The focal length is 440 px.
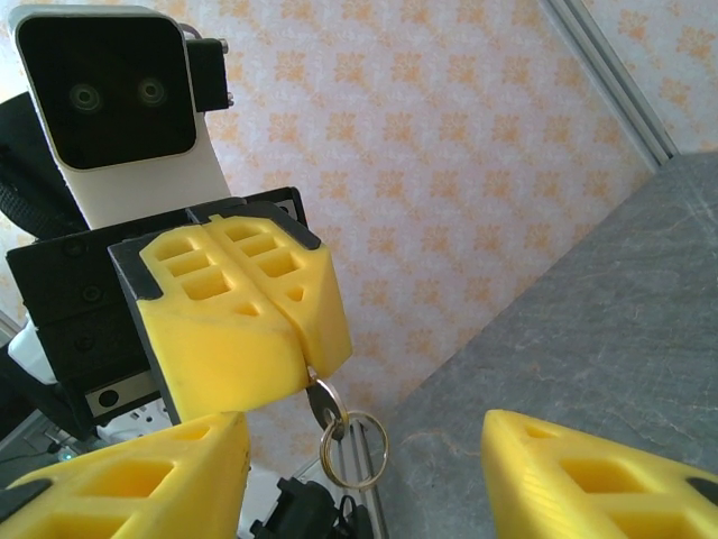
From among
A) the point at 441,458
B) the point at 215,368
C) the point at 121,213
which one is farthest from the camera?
the point at 441,458

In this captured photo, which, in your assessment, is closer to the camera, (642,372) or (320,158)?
(642,372)

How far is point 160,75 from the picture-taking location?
0.137 m

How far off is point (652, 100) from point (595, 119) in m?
0.087

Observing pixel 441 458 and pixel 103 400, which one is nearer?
pixel 103 400

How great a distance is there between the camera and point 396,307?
78.0 centimetres

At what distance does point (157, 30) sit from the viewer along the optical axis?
0.429 feet

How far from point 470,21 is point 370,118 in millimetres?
227

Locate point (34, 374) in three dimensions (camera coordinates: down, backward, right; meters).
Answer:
(0.102, -0.408, -0.310)

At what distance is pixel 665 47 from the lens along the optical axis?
63.9 cm

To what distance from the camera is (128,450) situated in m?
0.073

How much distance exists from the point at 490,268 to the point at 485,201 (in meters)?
0.121

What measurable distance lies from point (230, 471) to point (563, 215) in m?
0.815

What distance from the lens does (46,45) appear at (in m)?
0.119

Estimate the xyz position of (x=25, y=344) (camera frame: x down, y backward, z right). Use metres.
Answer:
(0.069, -0.384, -0.299)

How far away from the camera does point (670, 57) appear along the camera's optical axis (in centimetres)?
64.3

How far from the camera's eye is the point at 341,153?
725 mm

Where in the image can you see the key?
(323, 395)
